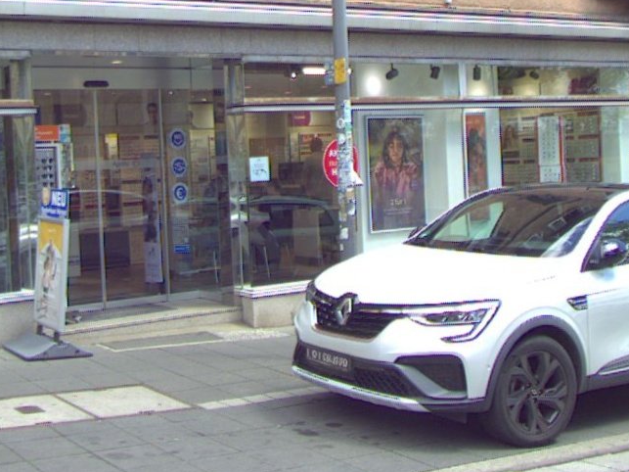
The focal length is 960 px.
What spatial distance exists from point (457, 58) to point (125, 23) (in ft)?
15.4

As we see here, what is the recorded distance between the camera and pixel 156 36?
31.7 ft

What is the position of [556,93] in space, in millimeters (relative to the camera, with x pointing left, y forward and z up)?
(-3197, 13493, 1855)

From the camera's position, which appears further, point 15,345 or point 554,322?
point 15,345

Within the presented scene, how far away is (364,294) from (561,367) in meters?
1.33

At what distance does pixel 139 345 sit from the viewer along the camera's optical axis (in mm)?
8754

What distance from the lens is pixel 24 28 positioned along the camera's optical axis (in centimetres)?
873

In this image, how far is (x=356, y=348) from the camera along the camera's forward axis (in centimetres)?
606

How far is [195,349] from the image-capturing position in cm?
868

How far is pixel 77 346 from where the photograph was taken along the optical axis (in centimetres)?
845

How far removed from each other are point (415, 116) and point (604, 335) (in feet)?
20.6

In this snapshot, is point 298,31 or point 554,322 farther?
point 298,31

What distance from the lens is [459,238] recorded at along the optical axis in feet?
23.2

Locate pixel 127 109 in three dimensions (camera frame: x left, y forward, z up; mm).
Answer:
(3104, 15625, 2011)

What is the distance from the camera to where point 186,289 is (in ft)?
36.9

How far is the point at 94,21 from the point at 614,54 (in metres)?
8.13

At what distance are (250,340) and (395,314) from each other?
3321mm

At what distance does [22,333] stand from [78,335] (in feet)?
2.11

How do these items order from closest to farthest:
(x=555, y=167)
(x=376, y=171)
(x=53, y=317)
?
(x=53, y=317) < (x=376, y=171) < (x=555, y=167)

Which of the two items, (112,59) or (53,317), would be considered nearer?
(53,317)

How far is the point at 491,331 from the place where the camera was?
19.6 ft

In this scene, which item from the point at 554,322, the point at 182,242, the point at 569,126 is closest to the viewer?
the point at 554,322

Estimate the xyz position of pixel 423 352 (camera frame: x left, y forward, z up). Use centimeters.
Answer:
(-63, 601, -67)
